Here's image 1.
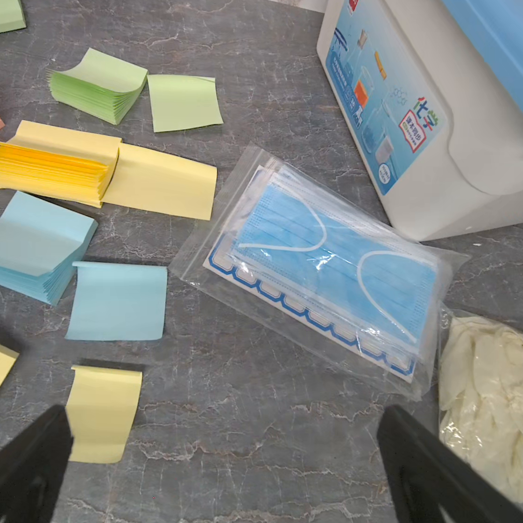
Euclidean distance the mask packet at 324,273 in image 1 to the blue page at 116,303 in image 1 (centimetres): 19.0
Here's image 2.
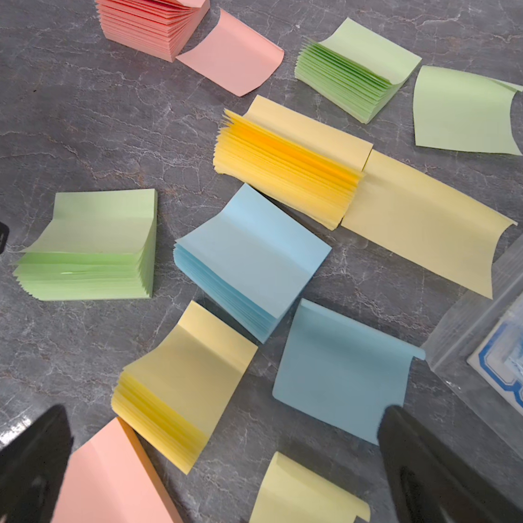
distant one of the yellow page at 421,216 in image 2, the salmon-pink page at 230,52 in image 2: salmon-pink page
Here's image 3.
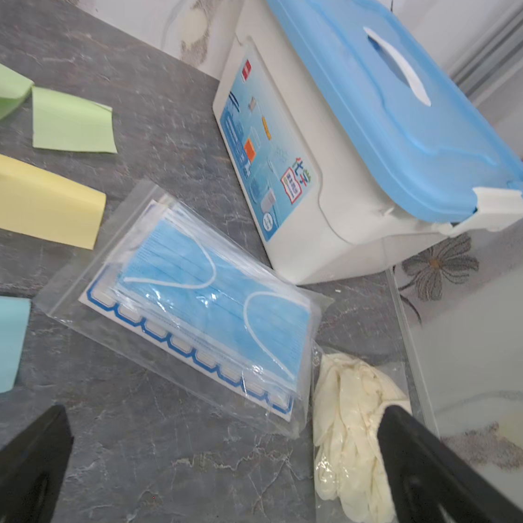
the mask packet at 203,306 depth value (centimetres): 29.9
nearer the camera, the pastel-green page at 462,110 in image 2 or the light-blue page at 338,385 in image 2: light-blue page
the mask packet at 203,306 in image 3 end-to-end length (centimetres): 23.4
